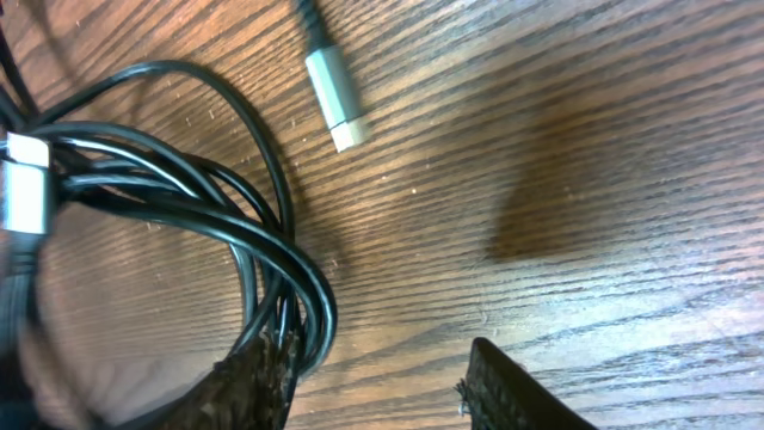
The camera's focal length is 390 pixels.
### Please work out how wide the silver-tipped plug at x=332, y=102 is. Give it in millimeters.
12 millimeters

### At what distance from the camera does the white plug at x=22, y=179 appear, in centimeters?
11.0 centimeters

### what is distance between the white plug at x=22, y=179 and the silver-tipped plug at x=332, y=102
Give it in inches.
3.6 inches

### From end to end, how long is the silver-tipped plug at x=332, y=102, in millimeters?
30 millimeters

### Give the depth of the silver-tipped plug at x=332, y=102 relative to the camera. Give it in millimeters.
116 millimeters

